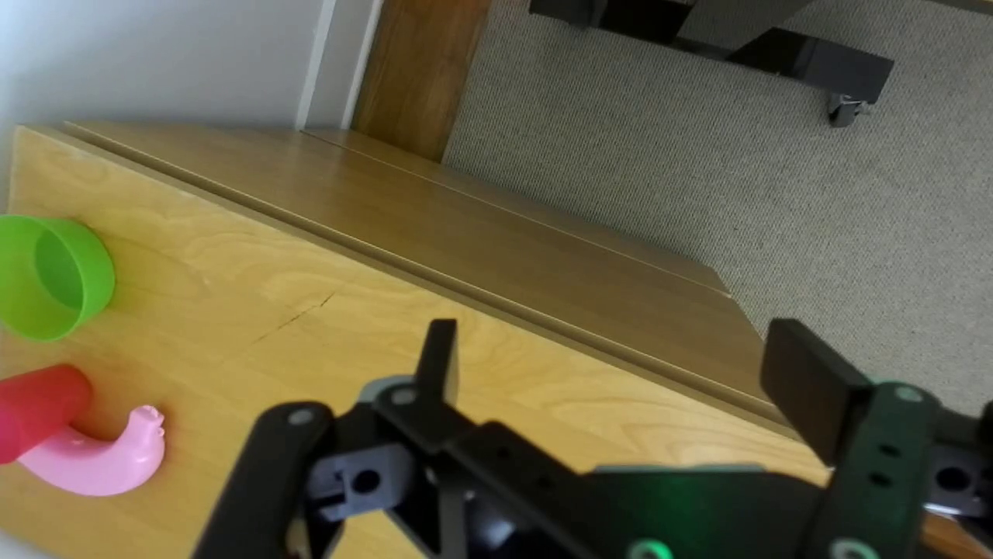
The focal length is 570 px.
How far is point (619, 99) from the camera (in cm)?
114.3
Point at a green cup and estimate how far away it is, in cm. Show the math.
Location: (57, 266)
Edge pixels: (57, 219), (57, 338)
Span in the image = 338 - 219 = 119 px
Actual span ~ 11.5 cm
Distance from the camera = focal length * actual span / span in the image = 570 * 11.5 / 119 = 55.1 cm
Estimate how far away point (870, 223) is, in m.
1.10
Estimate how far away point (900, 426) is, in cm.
10.1
